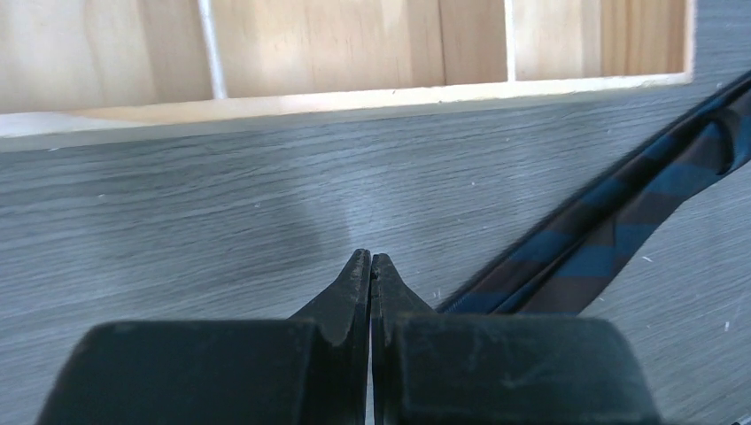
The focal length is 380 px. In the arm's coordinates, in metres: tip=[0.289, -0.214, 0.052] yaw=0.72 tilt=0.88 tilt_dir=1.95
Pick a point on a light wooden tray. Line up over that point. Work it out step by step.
Light wooden tray: at (123, 70)
Where the gripper would land: (340, 247)
Offset right in the image ≈ -0.086 m
Offset up in the image ≈ 0.072 m
Image right, in the arm's axes = (cos(yaw), sin(yaw)) = (cos(0.72), sin(0.72)) = (0.752, 0.659)
Image up, in the arm's axes = (-sin(yaw), cos(yaw)) = (-0.659, 0.752)
Move = offset right × image right + offset up × image up = -0.086 × (0.752, 0.659) + 0.072 × (-0.659, 0.752) = (-0.112, -0.003) m
Target = tip + move = (0.289, -0.214) + (-0.112, -0.003) = (0.177, -0.217) m
Length of the move = √((-0.112)² + (-0.003)²) = 0.112 m
Lined up to begin with (within 0.02 m)? 0.112 ≥ 0.02, so no
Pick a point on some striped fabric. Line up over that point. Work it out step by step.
Striped fabric: at (551, 274)
Where the gripper would land: (340, 247)
Offset right in the image ≈ 0.127 m
Offset up in the image ≈ -0.022 m
Image right, in the arm's axes = (cos(yaw), sin(yaw)) = (cos(0.72), sin(0.72)) = (0.752, 0.659)
Image up, in the arm's axes = (-sin(yaw), cos(yaw)) = (-0.659, 0.752)
Move = offset right × image right + offset up × image up = 0.127 × (0.752, 0.659) + (-0.022) × (-0.659, 0.752) = (0.110, 0.067) m
Target = tip + move = (0.289, -0.214) + (0.110, 0.067) = (0.399, -0.147) m
Length of the move = √(0.110² + 0.067²) = 0.129 m
Lined up to begin with (within 0.02 m)? 0.129 ≥ 0.02, so no
